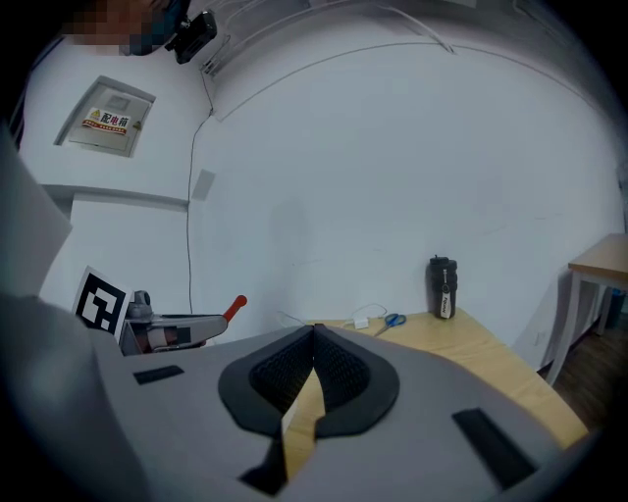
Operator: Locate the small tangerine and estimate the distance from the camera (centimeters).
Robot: I don't see any small tangerine in this image.
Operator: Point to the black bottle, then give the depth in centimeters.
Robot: (x=443, y=287), 35 centimetres
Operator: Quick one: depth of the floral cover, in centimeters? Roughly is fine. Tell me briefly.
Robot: I can't spot any floral cover.
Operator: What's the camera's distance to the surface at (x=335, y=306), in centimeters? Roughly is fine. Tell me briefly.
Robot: From where the picture was taken, the surface at (x=335, y=306) is about 55 centimetres away.
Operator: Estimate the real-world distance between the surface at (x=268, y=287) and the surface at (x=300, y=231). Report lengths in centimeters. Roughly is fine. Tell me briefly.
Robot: Taking depth into account, the surface at (x=268, y=287) and the surface at (x=300, y=231) are 30 centimetres apart.
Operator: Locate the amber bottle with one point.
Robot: I can't find the amber bottle in this picture.
